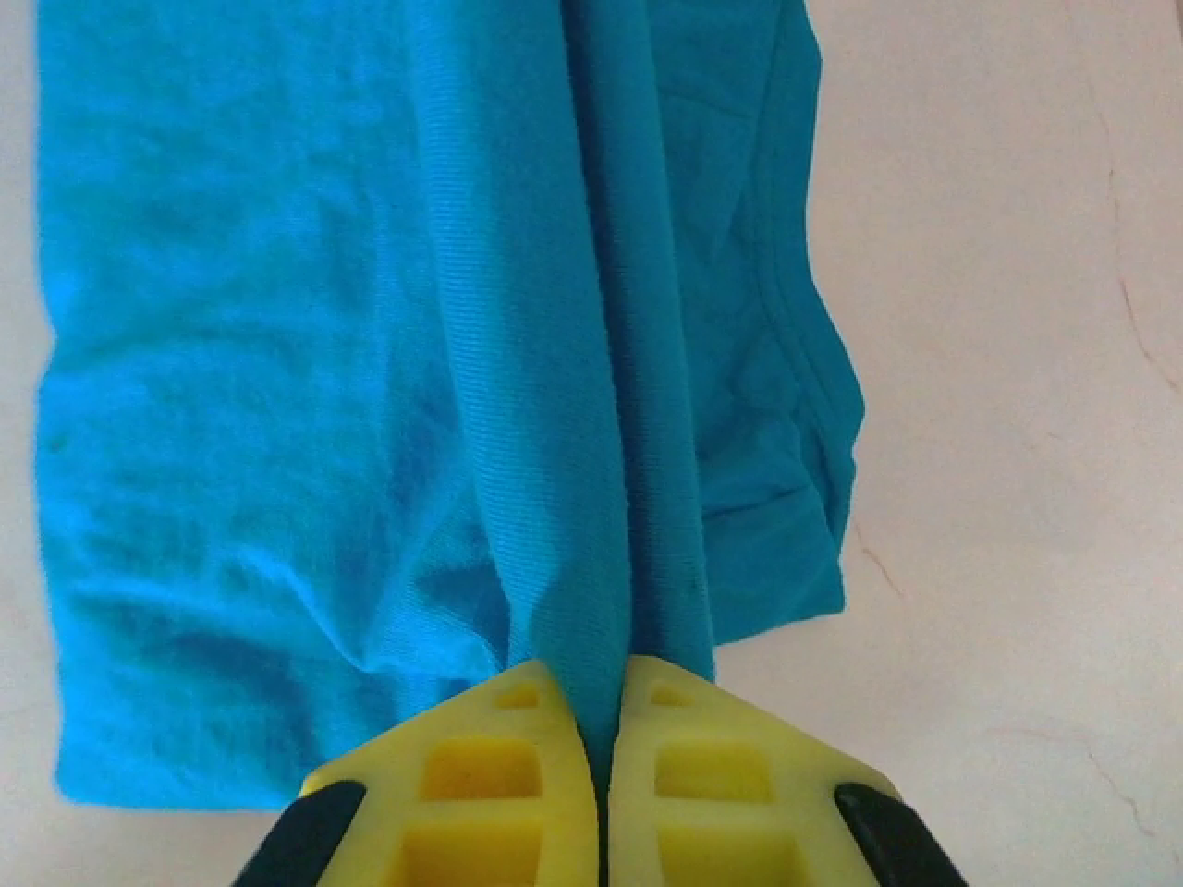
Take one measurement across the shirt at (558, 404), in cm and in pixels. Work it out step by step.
Physical span ~ 24.9 cm
Endpoints: (39, 404), (862, 404)
Span in pixels = 862 - 39 = 823 px
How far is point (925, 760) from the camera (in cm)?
26.8
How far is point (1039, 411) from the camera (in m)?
0.295
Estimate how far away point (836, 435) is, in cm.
25.3
